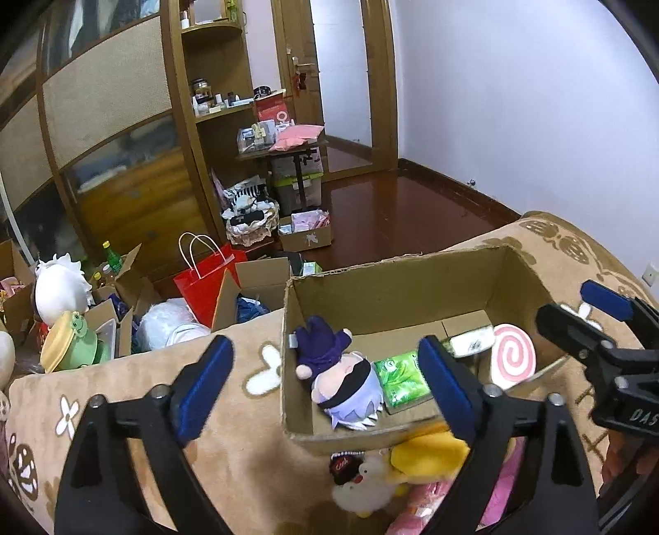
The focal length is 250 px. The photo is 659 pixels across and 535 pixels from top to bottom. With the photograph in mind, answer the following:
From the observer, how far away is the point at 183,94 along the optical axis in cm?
69.3

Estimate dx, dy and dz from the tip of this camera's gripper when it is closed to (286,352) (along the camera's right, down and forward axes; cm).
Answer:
(-2.8, 2.5, 4.4)

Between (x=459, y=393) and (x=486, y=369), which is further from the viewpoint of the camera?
(x=486, y=369)

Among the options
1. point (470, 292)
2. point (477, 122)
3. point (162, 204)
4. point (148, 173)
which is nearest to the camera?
point (470, 292)

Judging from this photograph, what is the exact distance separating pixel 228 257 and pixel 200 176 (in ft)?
1.502

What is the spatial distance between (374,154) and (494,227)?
109.6 cm

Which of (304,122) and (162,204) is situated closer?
(162,204)

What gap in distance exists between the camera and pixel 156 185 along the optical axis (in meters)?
0.929

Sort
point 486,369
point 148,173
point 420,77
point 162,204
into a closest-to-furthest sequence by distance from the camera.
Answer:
point 486,369
point 148,173
point 162,204
point 420,77

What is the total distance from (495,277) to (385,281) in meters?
0.140

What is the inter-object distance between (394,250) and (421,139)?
1105mm

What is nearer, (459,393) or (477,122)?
(459,393)

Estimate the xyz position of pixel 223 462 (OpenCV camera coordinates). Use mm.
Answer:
(-103, 196, 186)

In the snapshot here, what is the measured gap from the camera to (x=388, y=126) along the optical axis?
1.757 meters

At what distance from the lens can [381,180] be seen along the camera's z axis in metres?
1.868

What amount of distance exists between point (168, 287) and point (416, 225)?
4.474ft

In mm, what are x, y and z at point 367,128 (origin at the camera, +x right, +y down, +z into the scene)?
(324, -1094, 1740)

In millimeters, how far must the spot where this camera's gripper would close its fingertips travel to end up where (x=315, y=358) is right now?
78

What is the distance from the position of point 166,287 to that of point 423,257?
1259 millimetres

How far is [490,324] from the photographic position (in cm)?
26.9

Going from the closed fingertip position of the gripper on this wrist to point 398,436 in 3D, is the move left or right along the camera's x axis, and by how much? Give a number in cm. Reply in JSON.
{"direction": "right", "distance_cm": 5.0}

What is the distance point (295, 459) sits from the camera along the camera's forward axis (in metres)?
0.192

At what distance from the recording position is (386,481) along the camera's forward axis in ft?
0.469

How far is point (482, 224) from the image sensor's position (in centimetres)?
130.4

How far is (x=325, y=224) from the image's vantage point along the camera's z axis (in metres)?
1.122

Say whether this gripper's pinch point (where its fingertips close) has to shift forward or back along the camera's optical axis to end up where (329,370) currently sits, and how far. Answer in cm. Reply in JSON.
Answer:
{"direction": "forward", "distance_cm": 6.9}

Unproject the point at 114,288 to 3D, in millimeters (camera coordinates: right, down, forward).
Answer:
(-719, 66, 642)
